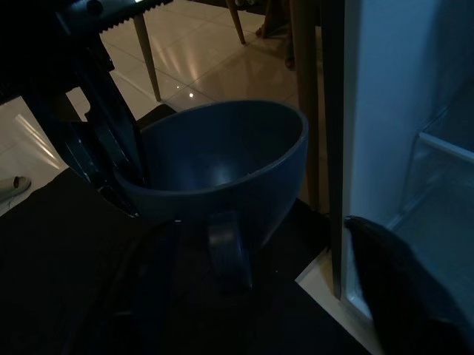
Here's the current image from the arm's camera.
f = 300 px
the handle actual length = 26mm
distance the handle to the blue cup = 101mm
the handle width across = 11mm
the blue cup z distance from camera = 192mm
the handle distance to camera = 94mm
